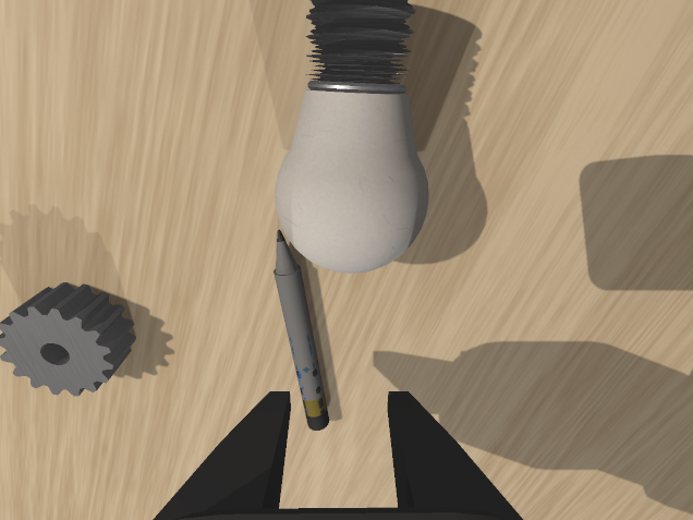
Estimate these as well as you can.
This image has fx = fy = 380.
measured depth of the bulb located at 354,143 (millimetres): 87
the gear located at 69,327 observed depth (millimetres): 131
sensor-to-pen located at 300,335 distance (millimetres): 143
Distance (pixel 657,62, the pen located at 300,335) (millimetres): 144
